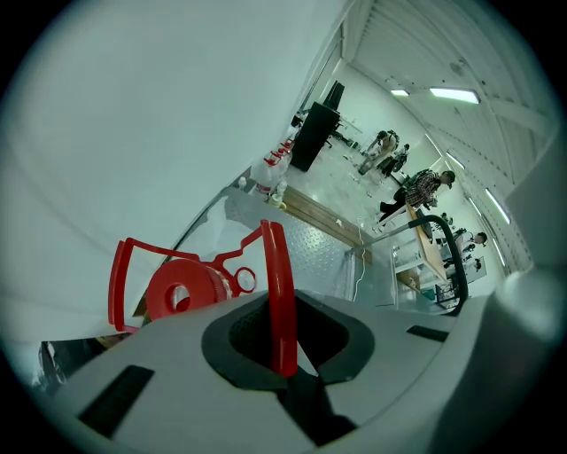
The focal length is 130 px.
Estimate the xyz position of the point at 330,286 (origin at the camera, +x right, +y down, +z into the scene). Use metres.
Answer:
(0.295, 0.373, 0.769)

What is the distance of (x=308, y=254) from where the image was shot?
2.721 feet

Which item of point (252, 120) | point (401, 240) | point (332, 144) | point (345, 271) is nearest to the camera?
point (252, 120)

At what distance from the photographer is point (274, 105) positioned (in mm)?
827

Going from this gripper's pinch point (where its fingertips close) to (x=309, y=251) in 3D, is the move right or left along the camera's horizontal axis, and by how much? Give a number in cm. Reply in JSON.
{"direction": "right", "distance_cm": 16.6}

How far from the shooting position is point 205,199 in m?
0.723

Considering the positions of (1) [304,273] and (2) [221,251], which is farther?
(1) [304,273]

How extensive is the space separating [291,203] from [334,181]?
146.6 cm

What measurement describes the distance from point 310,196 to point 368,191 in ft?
6.704

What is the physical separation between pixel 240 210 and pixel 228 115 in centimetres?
52.5

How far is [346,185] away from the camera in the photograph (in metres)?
2.574

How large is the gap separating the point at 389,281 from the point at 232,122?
1122mm

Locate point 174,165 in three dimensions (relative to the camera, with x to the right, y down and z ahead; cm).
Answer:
(-39.3, -22.6, 38.8)

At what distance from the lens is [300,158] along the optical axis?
6.664 ft

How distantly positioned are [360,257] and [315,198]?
1.036 m

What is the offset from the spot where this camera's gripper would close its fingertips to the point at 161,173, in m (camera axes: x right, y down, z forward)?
(-0.418, -0.236, 0.236)

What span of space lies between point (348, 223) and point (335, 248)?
1066 millimetres

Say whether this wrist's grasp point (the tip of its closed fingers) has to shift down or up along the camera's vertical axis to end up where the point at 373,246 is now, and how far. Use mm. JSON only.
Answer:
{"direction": "down", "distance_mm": 68}

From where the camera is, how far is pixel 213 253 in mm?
642

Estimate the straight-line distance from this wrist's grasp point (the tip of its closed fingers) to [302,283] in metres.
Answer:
0.677

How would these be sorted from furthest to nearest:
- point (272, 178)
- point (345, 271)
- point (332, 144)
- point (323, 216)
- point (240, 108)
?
1. point (332, 144)
2. point (323, 216)
3. point (272, 178)
4. point (345, 271)
5. point (240, 108)

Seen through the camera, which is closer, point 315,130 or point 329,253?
point 329,253

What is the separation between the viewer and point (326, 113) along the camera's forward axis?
142.0cm

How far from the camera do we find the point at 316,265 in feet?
2.654

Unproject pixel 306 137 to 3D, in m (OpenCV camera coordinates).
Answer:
(0.349, -1.323, 1.762)

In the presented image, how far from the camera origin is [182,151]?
1.266 ft

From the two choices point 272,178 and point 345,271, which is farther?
point 272,178
